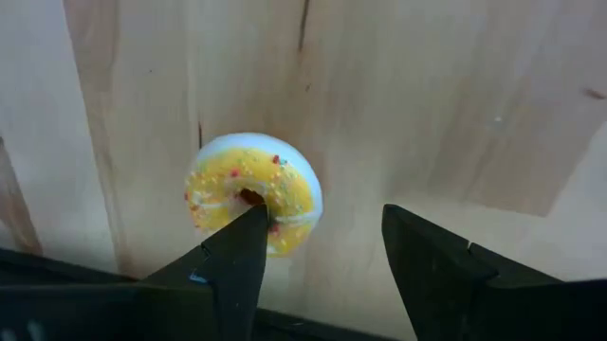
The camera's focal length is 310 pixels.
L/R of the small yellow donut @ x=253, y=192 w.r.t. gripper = Left
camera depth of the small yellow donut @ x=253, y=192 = 10 centimetres
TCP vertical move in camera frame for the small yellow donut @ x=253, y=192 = Up
